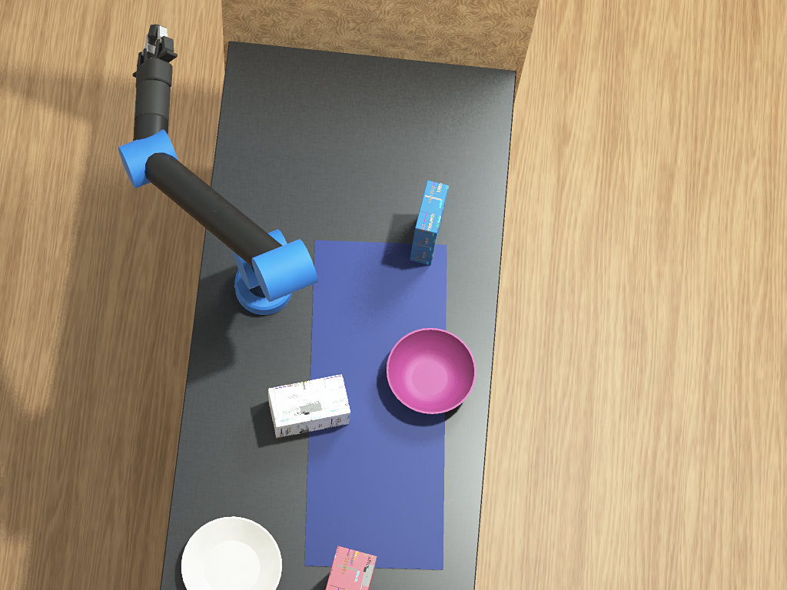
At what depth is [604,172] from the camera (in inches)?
189.12

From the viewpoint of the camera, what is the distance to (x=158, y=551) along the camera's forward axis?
4498mm

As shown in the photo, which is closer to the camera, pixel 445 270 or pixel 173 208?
pixel 445 270

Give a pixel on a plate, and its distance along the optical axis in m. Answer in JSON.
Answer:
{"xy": [231, 557], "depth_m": 3.839}

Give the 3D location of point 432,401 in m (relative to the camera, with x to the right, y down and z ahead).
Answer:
(0.066, 0.181, 3.940)

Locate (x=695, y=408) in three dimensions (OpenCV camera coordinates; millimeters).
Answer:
(606, 227, 4648)

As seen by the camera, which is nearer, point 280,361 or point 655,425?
point 280,361

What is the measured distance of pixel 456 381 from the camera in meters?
3.95

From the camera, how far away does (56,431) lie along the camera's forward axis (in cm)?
456.5

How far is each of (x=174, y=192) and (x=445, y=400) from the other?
1.903 ft

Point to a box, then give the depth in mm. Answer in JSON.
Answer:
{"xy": [309, 406], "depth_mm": 3860}

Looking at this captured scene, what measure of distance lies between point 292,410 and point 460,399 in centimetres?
28.8

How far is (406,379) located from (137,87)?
676 mm

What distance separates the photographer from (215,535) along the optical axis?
151.27 inches

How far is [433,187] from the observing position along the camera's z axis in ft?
12.80

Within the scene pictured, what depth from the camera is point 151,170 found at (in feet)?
12.68

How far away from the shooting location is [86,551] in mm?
4490

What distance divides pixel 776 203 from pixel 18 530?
1.68 m
